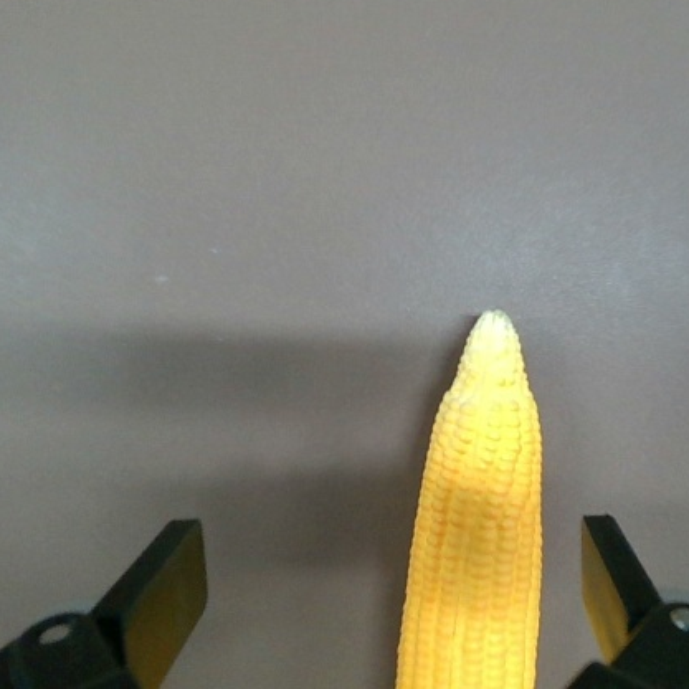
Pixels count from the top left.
What lateral correction lines the TCP up with the corn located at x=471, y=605? -> Right 2.2 cm.
What's the remaining forward stroke to the corn? -> 3.7 cm.
What vertical jog, in the gripper frame, puts the fingertips in line with the corn? -> Down 4.5 cm.
